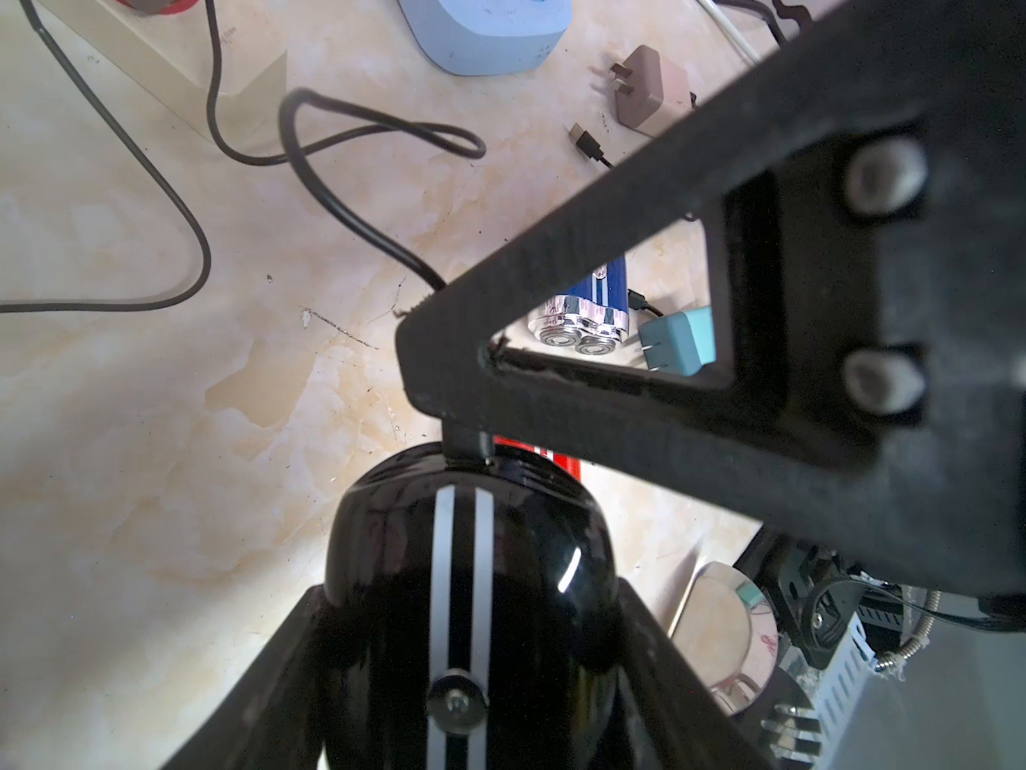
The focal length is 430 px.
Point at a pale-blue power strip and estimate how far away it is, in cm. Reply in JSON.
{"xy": [476, 36], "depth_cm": 22.0}
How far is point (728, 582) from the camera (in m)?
0.241
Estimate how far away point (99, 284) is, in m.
0.155
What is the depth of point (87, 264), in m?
0.155
